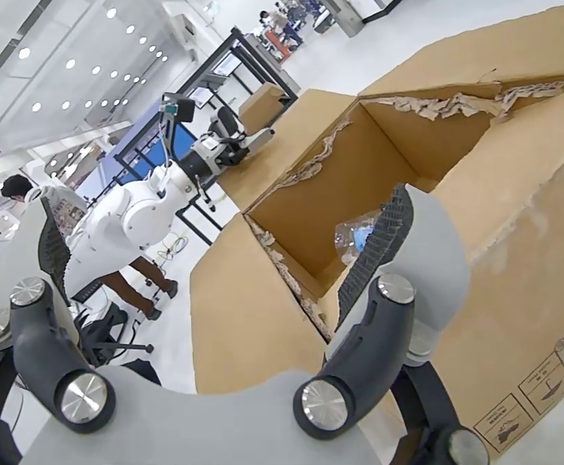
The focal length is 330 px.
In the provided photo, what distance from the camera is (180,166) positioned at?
0.481 m

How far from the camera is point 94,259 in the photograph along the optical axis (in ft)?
1.467

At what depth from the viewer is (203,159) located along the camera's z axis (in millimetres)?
493

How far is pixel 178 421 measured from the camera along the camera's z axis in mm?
60

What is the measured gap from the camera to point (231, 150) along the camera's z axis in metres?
0.507
